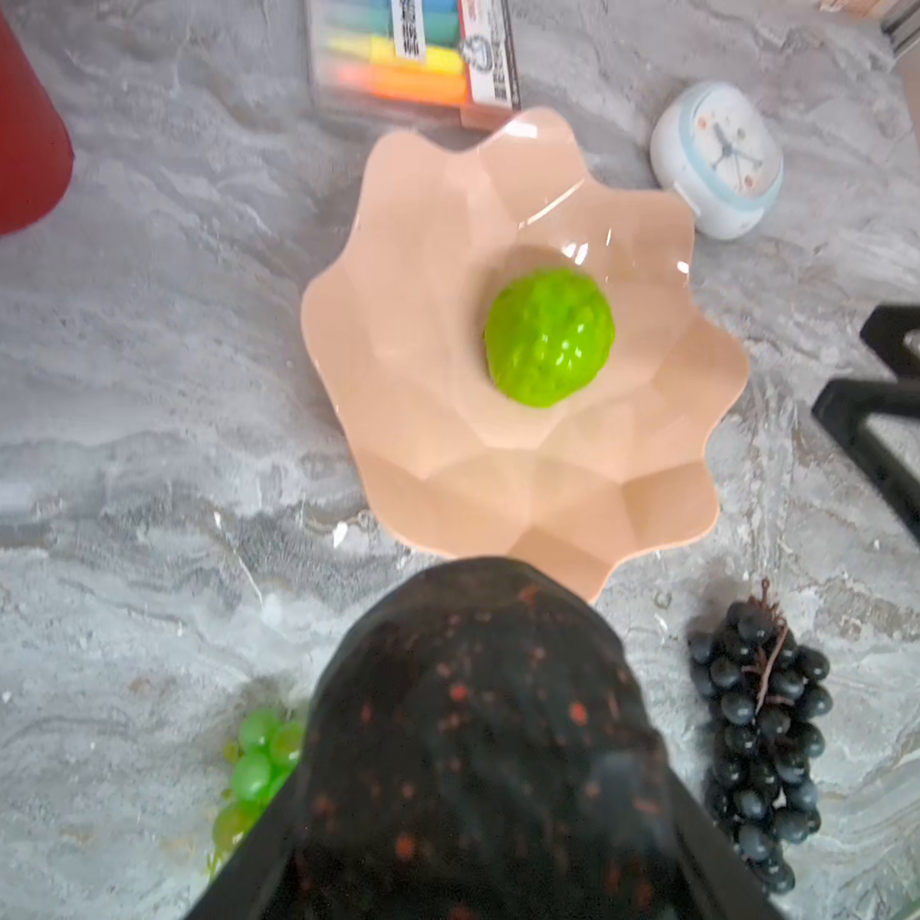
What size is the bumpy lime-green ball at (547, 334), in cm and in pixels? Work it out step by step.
Physical size ≈ 7.2 cm
Edge pixels: (488, 367), (607, 303)
Size in the image = sqrt((607 - 488)^2 + (367 - 303)^2) = 135 px
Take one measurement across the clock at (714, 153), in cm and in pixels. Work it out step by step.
Physical size ≈ 10.1 cm
Edge pixels: (672, 103), (765, 212)
Size in the image = sqrt((765 - 672)^2 + (212 - 103)^2) = 143 px
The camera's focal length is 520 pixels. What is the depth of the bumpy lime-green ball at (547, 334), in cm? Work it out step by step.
Distance = focal length * physical size / size in the image = 520 * 7.2 / 135 = 27.7 cm
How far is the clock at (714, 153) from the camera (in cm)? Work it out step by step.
Distance = focal length * physical size / size in the image = 520 * 10.1 / 143 = 36.7 cm
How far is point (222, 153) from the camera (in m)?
0.296
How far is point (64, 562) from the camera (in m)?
0.246
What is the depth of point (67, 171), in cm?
26.6
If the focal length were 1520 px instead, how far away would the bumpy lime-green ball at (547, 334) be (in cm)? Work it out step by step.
Distance = focal length * physical size / size in the image = 1520 * 7.2 / 135 = 81.1 cm
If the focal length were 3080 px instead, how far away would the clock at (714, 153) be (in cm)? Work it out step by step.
Distance = focal length * physical size / size in the image = 3080 * 10.1 / 143 = 217.5 cm
